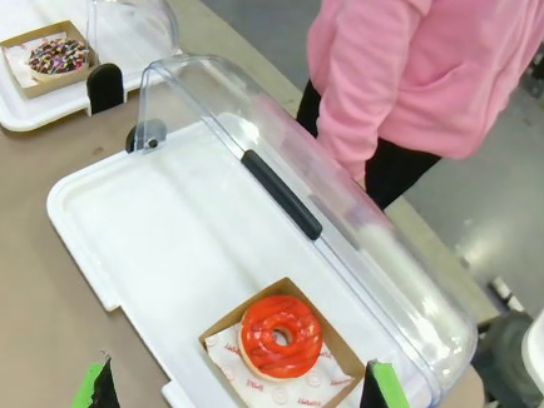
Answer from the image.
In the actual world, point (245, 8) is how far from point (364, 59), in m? 2.273
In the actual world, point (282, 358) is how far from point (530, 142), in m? 2.902
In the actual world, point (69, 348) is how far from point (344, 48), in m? 0.447
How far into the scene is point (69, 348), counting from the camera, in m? 0.428
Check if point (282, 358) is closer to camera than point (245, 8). yes
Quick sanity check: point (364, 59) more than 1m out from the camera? no
